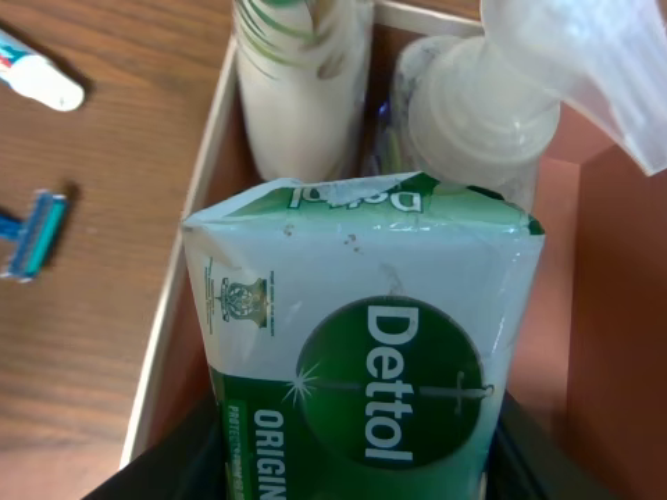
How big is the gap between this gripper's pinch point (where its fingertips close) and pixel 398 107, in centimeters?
9.9

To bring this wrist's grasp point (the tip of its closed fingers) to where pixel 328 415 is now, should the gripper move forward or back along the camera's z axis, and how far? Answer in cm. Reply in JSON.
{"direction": "back", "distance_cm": 2.6}

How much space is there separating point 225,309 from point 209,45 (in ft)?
0.77

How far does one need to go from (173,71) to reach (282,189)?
0.705 feet

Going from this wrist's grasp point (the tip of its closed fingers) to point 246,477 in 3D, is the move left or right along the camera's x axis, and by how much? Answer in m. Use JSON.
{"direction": "left", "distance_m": 0.019}

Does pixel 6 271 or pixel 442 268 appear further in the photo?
pixel 6 271

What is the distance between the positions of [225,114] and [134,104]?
120 millimetres

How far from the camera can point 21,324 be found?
22.4 centimetres

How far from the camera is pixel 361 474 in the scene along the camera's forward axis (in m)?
0.07

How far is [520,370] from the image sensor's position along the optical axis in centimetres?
23.5

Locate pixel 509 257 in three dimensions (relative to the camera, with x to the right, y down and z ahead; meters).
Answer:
(0.025, 0.001, 0.062)

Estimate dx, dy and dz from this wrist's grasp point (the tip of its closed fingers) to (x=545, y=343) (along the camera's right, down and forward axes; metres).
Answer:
(0.110, 0.017, 0.144)

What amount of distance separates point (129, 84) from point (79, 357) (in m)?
0.15

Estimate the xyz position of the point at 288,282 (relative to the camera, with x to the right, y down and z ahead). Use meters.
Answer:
(-0.006, 0.005, 0.067)

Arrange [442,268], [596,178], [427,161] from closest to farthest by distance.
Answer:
[442,268], [427,161], [596,178]

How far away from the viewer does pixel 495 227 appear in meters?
0.06

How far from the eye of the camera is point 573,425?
22.3 centimetres

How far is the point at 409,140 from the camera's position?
0.467ft

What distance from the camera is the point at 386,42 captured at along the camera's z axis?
18.3 centimetres

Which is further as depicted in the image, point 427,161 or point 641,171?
point 641,171

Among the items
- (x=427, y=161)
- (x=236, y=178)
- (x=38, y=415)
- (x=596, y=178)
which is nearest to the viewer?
(x=427, y=161)

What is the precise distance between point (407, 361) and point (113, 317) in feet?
0.66

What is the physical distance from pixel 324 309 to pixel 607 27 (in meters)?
0.07

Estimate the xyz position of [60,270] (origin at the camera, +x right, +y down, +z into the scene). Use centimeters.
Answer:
(-13.5, 1.0, 23.0)

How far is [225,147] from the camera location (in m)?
0.16

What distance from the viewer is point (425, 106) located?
131mm

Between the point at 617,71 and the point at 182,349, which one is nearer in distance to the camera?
the point at 617,71
